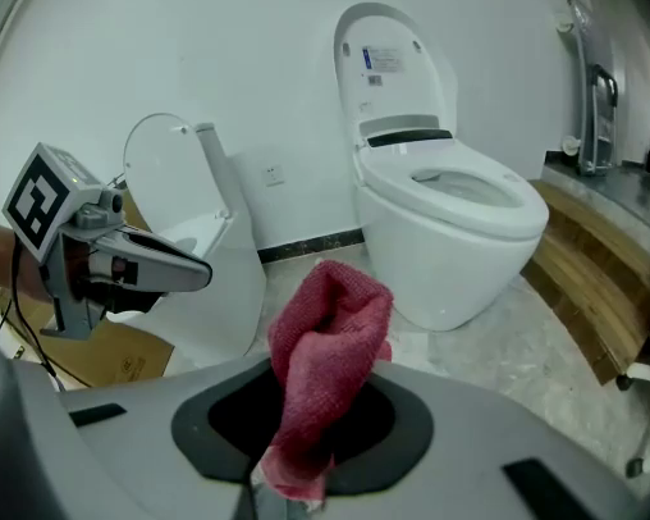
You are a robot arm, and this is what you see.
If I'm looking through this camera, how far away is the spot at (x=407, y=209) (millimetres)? 397 mm.
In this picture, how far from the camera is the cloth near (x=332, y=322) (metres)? 0.081 m.
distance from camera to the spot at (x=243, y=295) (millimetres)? 656 mm.
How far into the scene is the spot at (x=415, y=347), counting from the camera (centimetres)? 56.6 cm.
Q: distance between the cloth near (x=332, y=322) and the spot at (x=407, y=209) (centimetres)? 38.4 cm.
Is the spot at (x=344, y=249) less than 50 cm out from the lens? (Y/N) N.
